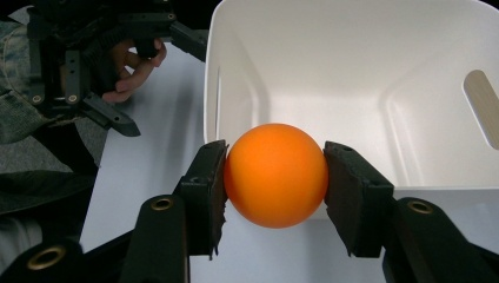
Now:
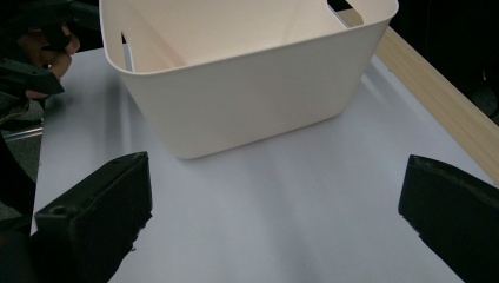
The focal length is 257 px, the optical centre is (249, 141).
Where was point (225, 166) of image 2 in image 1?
[280, 234]
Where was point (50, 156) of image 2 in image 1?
[110, 159]
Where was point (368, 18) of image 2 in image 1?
out of view
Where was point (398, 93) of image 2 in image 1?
out of view
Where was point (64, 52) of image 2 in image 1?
[149, 61]
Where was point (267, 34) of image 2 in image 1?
[368, 85]
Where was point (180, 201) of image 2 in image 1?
[225, 258]
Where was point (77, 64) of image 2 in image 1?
hidden
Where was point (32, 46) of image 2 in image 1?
[121, 49]
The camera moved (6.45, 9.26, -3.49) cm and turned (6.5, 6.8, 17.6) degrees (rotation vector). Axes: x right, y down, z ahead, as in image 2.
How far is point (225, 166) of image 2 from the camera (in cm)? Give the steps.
Match in image 1: (280, 234)
Lens distortion: small
Without the rotation = (280, 234) rotated by (-6.5, -6.8, -17.6) degrees = (283, 257)
Shift in y = 257 − 166 = 91 px
Pixels from centre = 257 − 141 = 116 px
Depth = (focal length × move down − pixels from centre × move ahead) ÷ shift = (257 × 9.26 − 116 × (-3.49)) ÷ 91 = (2379.82 − (-404.84)) ÷ 91 = 2784.66 ÷ 91 = 30.6 cm
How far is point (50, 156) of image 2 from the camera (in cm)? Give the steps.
Match in image 1: (110, 159)
Lens distortion: small
Without the rotation = (110, 159) rotated by (-6.5, -6.8, -17.6) degrees = (82, 241)
Shift in y = 241 − 156 = 85 px
Pixels from centre = 241 − 141 = 100 px
Depth = (focal length × move down − pixels from centre × move ahead) ÷ shift = (257 × 9.26 − 100 × (-3.49)) ÷ 85 = (2379.82 − (-349)) ÷ 85 = 2728.82 ÷ 85 = 32.1 cm
